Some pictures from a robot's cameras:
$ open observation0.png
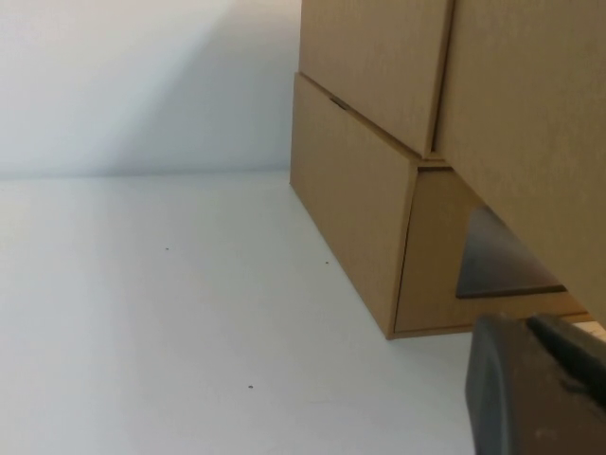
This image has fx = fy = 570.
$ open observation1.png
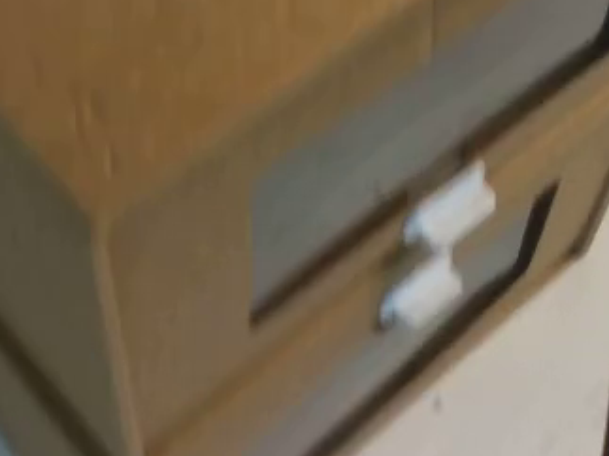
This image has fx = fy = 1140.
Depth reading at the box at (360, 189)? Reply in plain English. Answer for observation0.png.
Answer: Somewhere near 47.0 centimetres.
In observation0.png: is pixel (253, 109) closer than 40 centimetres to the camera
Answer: no
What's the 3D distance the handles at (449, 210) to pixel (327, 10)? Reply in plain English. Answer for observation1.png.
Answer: Somewhere around 13.3 centimetres.
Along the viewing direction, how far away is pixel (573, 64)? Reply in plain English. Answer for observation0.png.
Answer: Roughly 23.5 centimetres.
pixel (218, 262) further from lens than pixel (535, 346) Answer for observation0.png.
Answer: yes
